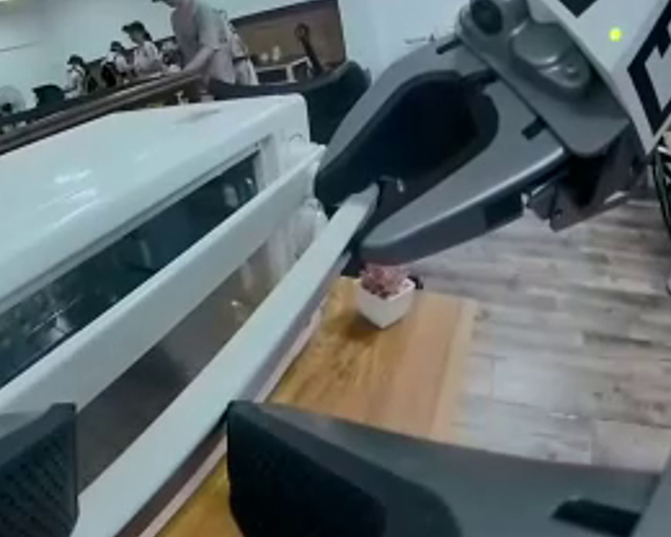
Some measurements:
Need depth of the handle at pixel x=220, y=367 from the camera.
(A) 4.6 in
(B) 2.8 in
A
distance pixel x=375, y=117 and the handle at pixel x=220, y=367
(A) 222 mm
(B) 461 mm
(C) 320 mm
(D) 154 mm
D
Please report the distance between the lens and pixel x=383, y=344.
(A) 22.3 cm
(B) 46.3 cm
B
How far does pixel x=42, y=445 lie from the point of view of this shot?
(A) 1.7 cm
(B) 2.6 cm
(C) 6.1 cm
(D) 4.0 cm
C
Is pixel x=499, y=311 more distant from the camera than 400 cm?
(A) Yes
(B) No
B
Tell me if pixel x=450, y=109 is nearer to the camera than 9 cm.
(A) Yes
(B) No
B
